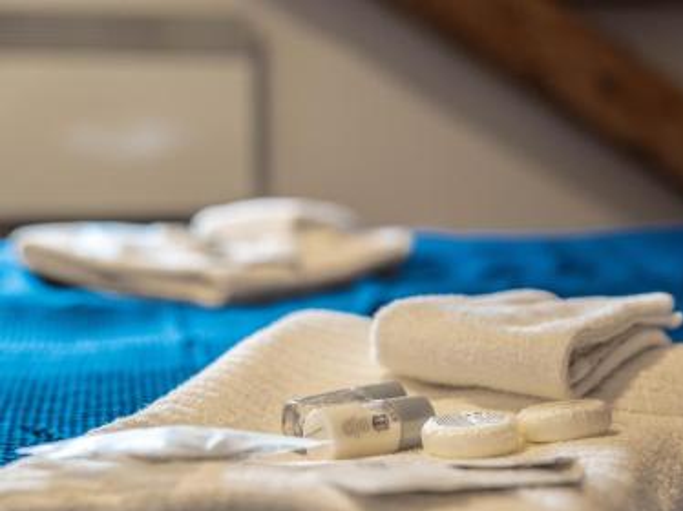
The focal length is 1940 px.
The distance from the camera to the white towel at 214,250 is 164.2 cm.
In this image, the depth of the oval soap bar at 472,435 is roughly 94.8 cm.
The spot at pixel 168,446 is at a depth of 91.3 cm.
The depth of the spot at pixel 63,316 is 143.3 cm.
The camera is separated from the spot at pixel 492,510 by 87.9 cm.
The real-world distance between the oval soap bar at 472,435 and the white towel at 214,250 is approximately 73.5 cm.
